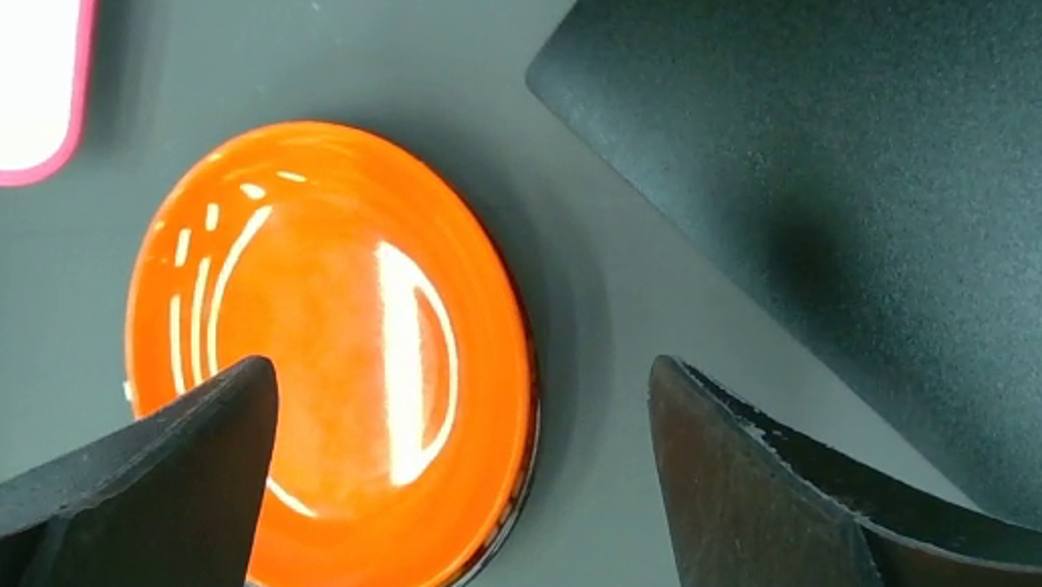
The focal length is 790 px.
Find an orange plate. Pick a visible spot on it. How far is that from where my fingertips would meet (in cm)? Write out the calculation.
Where the fingertips would meet: pixel (461, 372), depth ≈ 14.9 cm
Orange plate: pixel (317, 249), depth ≈ 25.6 cm
Ahead = object depth - fingertip depth = 25.6 - 14.9 = 10.7 cm
Right of the fingertips ≈ -4.9 cm
Down from the fingertips ≈ -2.5 cm
Distance = √(ahead² + right² + down²) = √(10.7² + (-4.9)² + (-2.5)²) = 12.0 cm
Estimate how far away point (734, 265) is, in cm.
20.9
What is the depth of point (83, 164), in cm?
31.7
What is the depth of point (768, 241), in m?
0.204
